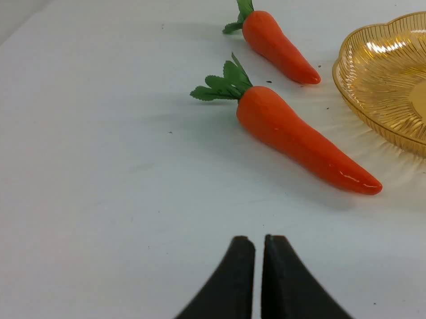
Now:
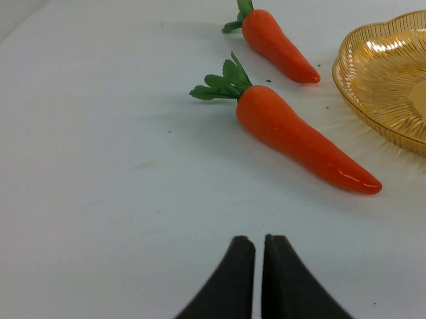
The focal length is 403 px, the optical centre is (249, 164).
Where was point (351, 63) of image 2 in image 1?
[351, 64]
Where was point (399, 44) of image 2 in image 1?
[399, 45]
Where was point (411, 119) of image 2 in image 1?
[411, 119]
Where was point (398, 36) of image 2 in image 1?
[398, 37]
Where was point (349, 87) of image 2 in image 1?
[349, 88]
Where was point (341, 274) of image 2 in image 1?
[341, 274]
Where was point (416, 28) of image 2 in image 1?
[416, 29]
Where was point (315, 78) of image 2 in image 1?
[315, 79]
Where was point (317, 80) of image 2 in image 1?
[317, 81]
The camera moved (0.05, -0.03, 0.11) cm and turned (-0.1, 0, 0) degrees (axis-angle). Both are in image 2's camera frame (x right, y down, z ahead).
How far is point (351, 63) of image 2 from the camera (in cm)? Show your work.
Match in image 1: (351, 64)
Lens distortion: small
Without the rotation = (351, 64) rotated by (0.1, 0, 0) degrees = (351, 63)
Shift in x = 351 - 351 = 0 px, too small to triangulate
Depth by eye ~ 39.8 cm
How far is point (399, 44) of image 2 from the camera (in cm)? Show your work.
Match in image 1: (399, 45)
Lens distortion: small
Without the rotation = (399, 45) rotated by (0.1, 0, 0) degrees = (399, 44)
Shift in x = 399 - 399 = 0 px, too small to triangulate
Depth by eye ~ 42.2 cm
